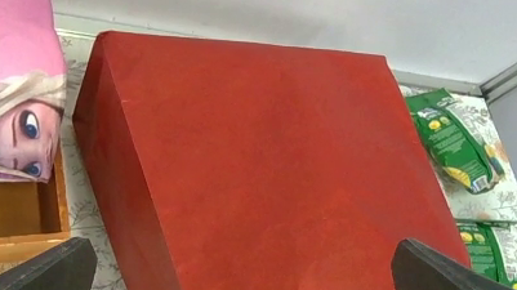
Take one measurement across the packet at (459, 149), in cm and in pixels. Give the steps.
Real size ~ 16.7 cm
Opposite edges: (418, 94), (489, 189)
Size in pixels = sqrt((489 - 418)**2 + (189 - 94)**2) = 119 px
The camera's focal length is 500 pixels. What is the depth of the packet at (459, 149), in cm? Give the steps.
Distance from the camera = focal length * real size / size in pixels = 500 * 16.7 / 119 = 70.2 cm
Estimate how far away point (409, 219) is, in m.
0.411
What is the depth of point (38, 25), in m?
0.395
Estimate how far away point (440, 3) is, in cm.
64.1
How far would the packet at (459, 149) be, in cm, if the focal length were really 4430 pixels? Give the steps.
Distance from the camera = focal length * real size / size in pixels = 4430 * 16.7 / 119 = 621.7 cm
